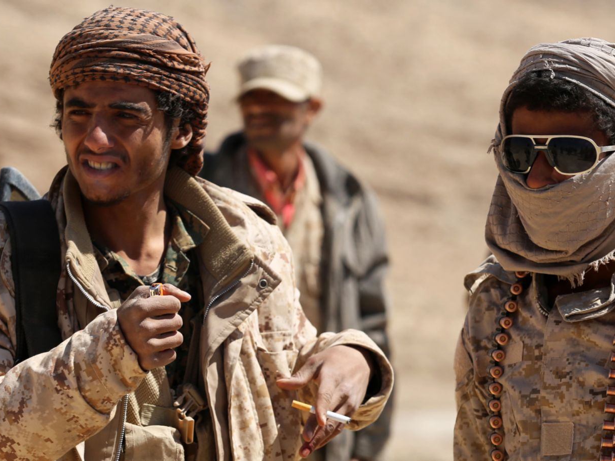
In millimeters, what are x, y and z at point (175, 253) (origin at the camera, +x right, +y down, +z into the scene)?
(-448, 78, 7765)

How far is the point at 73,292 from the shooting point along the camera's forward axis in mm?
6978

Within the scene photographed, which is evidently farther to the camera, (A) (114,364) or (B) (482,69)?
(B) (482,69)

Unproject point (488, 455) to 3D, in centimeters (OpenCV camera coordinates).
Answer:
(56, 70, 713)

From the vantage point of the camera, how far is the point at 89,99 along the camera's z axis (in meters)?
7.18

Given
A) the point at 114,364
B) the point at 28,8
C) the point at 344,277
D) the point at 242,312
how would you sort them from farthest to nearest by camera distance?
the point at 28,8 → the point at 344,277 → the point at 242,312 → the point at 114,364

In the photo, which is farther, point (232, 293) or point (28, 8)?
point (28, 8)

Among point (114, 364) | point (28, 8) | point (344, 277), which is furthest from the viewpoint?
point (28, 8)

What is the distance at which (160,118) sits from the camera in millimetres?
7563

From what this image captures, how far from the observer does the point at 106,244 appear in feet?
24.7

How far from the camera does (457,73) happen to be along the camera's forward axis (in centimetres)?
5453

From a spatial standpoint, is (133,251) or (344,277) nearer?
(133,251)

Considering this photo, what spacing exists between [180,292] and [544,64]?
4.07ft

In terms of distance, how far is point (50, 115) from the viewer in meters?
40.5

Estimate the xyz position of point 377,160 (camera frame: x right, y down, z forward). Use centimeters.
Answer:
(139, -141, 4586)

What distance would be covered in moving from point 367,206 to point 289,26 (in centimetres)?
3957

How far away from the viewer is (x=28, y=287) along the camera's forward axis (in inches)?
267

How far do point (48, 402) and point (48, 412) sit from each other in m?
0.03

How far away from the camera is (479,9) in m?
62.2

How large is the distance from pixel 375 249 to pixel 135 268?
25.3ft

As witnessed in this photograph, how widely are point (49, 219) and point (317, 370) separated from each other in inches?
38.8

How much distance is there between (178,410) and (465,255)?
33214mm

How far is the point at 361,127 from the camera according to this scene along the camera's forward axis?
4755 cm
